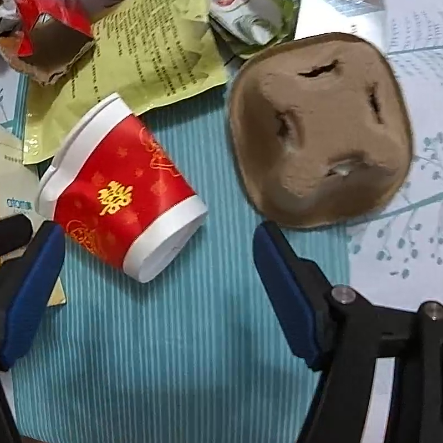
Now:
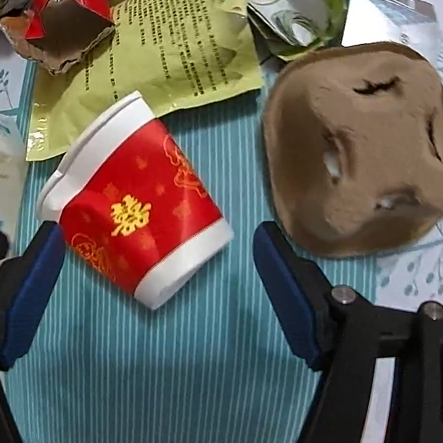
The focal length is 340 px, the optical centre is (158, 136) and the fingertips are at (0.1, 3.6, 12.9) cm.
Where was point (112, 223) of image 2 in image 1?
[100, 204]
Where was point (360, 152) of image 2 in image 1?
[307, 125]
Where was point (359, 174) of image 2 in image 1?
[307, 144]
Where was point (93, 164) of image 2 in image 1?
[81, 157]
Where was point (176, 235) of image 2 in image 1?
[155, 209]
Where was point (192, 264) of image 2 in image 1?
[171, 233]
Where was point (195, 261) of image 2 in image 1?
[173, 231]
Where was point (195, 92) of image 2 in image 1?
[167, 92]
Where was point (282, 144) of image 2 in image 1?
[246, 130]
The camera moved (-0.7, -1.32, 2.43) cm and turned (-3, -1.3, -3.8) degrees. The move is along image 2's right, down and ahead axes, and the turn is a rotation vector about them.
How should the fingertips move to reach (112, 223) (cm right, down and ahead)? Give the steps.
In image 1: (100, 204)
Lens distortion: small
Corrected for the turn = (100, 204) rotated by (3, 1.3, 3.8) degrees = (105, 182)
Shift in y = 182 - 223 = -41 px
Pixels from centre = 182 - 136 = 46 px
Depth = (focal length * move down - pixels from centre * move ahead) / shift = (340 * (-1.32) - 46 * 2.43) / (-41) = (-448.8 - 111.78) / (-41) = -560.58 / (-41) = 13.7 cm
Right of the camera = (x - centre x) * depth / focal length = (112 - 158) * 13.7 / 340 = -1.9 cm
Down from the camera = (y - centre y) * depth / focal length = (223 - 136) * 13.7 / 340 = 3.5 cm
From the fingertips = (right, down, depth) - fingertips = (-1.9, 3.5, 13.7) - (0.1, 3.6, 12.9) = (-2.0, -0.1, 0.8) cm
Between the fingers? maybe
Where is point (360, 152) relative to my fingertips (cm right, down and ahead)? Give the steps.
In image 1: (307, 125)
Lens distortion: too large to triangulate
Depth by eye: about 11.0 cm
Right of the camera: about 7.5 cm
Down from the camera: about 0.6 cm
From the fingertips = (right, down, depth) - fingertips = (7.5, 0.6, 11.0) - (0.1, 3.6, 12.9) = (7.4, -3.0, -1.9) cm
Between the fingers? no
